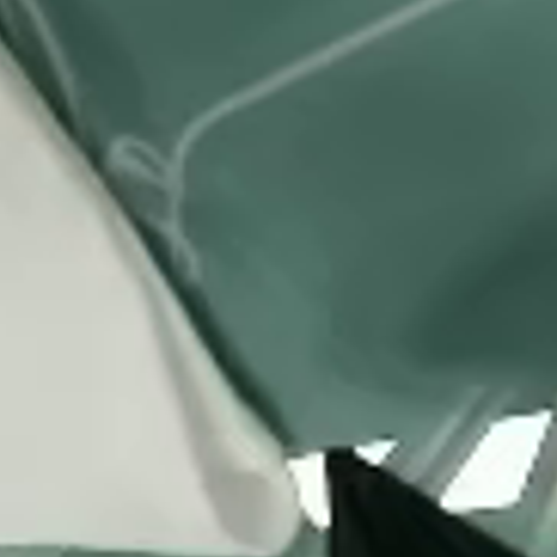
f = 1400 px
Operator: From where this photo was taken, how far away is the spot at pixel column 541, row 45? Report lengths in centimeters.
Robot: 14.2 cm
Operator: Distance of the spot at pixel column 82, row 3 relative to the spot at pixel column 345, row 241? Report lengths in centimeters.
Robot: 4.4 cm
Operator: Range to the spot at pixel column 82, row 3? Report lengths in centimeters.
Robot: 17.1 cm
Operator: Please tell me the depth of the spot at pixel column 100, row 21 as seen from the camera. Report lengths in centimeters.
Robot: 17.2 cm
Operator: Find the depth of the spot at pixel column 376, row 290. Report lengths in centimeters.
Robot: 17.5 cm
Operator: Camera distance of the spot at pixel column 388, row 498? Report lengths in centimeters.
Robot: 17.7 cm
